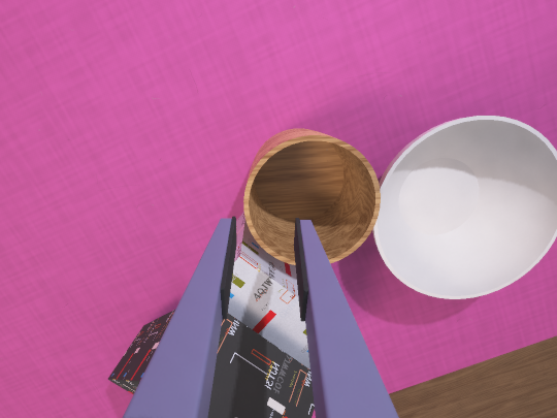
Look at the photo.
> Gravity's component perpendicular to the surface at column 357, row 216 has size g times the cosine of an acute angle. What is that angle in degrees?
89 deg
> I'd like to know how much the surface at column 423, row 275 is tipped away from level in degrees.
60 deg
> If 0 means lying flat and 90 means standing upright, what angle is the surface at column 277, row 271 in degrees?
90 deg
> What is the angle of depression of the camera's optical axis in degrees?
72 deg
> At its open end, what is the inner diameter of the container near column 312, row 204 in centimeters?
6.5 cm
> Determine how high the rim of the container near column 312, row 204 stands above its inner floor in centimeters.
6.5 cm
